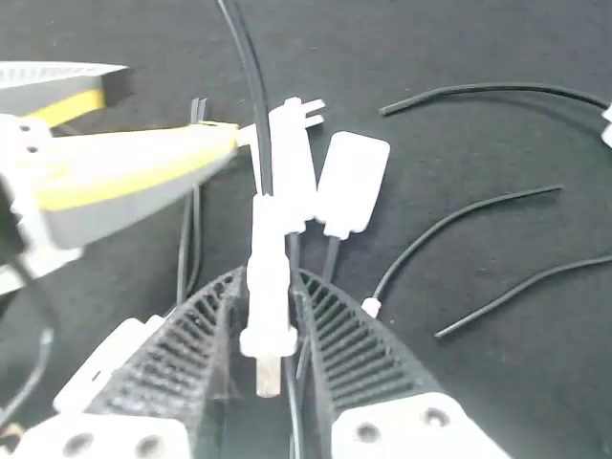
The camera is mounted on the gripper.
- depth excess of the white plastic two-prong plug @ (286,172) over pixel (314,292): 4.0 in
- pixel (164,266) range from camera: 9.1 in
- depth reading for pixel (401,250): 9.1 in
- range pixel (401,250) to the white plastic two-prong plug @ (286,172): 2.9 in
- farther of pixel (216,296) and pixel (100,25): pixel (100,25)
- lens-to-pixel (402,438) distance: 2.9 in
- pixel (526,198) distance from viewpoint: 9.4 in
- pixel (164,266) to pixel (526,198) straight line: 7.8 in
